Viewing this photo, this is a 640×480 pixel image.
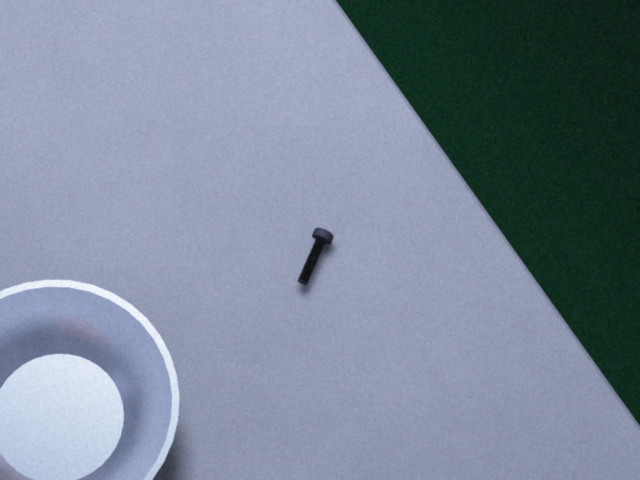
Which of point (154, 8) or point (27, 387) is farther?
point (154, 8)

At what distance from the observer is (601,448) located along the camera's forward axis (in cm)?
87.1

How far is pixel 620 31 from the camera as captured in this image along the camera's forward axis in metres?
1.097

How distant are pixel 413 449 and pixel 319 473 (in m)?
0.043

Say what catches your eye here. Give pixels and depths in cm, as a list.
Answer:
- bolt (315, 253): 89.0 cm

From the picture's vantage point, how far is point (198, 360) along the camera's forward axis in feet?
2.893

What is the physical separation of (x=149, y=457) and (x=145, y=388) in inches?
1.33

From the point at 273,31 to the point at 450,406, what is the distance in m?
0.199

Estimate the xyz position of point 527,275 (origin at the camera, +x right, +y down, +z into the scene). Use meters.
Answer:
(0.095, 0.016, 0.895)

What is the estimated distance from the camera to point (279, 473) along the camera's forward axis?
86.7 centimetres

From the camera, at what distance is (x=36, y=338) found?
0.875 m

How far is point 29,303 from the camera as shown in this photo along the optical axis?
0.865 metres

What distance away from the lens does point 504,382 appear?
0.880m

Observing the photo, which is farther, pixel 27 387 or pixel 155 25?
pixel 155 25

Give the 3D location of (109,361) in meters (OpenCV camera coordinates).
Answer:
(-0.094, 0.054, 0.874)

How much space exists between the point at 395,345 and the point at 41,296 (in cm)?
16.0

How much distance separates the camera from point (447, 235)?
900 millimetres
